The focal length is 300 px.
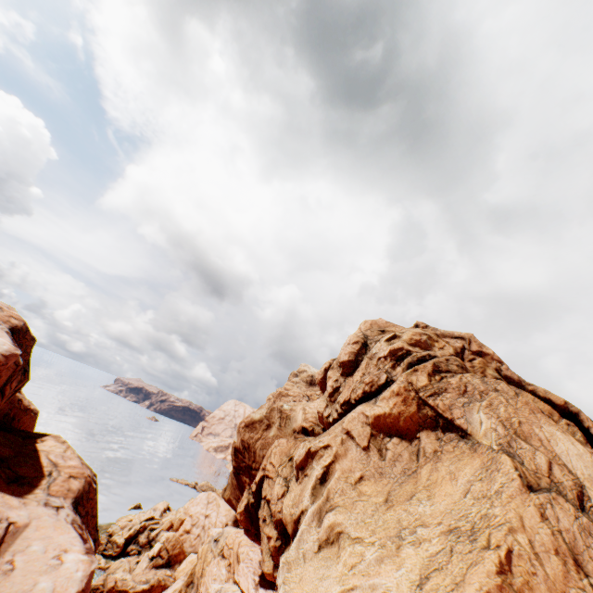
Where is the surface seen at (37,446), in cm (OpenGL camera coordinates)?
(-2029, -1173, -2323)

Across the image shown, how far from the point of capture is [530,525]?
14461mm

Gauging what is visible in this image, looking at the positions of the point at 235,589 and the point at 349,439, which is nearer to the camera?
the point at 349,439

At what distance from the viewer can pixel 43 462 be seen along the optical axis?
21719 millimetres

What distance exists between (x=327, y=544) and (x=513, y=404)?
1661 centimetres

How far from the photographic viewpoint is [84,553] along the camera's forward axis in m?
17.5

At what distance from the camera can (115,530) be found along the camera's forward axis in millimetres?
41156

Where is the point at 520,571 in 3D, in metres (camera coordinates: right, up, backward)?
(9.79, -12.02, -12.97)

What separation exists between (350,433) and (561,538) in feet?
37.1

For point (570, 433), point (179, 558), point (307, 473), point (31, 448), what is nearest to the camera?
point (307, 473)

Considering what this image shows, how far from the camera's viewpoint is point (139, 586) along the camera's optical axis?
3391cm

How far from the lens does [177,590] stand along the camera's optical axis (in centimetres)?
3441

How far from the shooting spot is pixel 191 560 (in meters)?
38.3

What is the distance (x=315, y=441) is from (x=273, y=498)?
15.9ft

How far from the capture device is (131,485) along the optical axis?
68.4 metres

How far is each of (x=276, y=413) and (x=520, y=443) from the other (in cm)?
2409

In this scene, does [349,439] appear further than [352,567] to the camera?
Yes

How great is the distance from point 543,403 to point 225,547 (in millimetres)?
34474

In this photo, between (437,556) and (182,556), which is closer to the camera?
(437,556)

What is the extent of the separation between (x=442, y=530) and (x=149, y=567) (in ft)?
130

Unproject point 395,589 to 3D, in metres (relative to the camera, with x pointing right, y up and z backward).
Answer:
(4.27, -12.70, -12.84)

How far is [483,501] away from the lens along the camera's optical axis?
15609mm

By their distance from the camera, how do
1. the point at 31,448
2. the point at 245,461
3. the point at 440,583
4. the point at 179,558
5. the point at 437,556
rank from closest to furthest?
the point at 440,583 < the point at 437,556 < the point at 31,448 < the point at 245,461 < the point at 179,558
